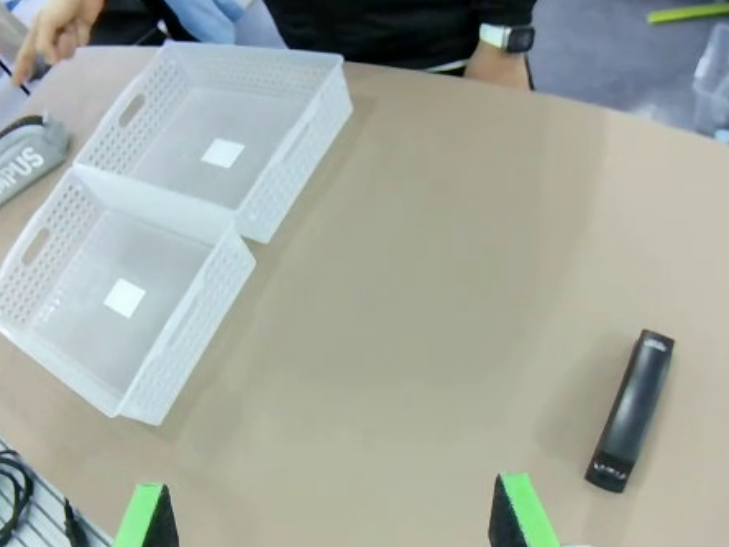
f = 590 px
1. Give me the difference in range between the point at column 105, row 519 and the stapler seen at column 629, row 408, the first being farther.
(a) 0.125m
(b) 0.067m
a
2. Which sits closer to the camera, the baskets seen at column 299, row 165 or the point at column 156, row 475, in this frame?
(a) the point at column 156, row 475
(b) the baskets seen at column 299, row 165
a
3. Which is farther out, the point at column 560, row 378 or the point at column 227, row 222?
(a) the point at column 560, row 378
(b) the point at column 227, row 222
b
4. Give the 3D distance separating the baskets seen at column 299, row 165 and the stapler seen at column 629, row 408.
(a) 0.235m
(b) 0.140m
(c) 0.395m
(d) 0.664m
c
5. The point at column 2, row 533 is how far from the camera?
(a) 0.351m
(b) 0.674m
b
